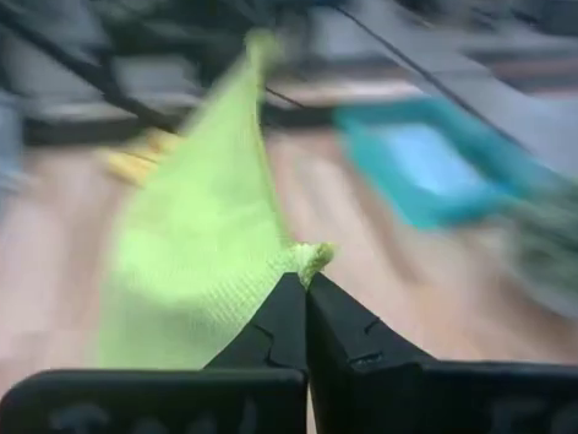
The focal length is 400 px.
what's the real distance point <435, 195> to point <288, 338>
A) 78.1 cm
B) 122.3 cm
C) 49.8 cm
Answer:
C
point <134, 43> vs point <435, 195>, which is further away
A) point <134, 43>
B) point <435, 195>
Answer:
A
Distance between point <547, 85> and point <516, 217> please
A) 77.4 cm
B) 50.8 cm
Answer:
A
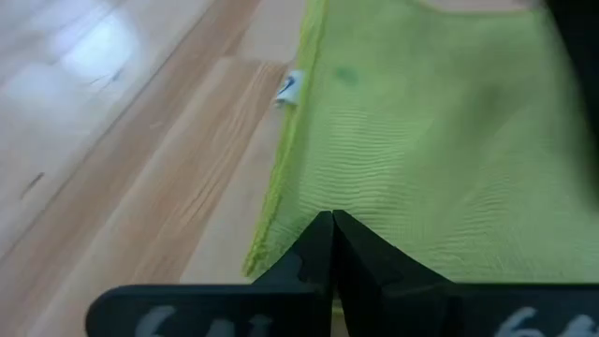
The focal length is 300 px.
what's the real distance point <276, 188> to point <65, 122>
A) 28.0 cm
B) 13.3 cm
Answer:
B
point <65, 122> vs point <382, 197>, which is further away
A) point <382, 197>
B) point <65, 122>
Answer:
B
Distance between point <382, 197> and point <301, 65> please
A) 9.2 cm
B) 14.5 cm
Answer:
A
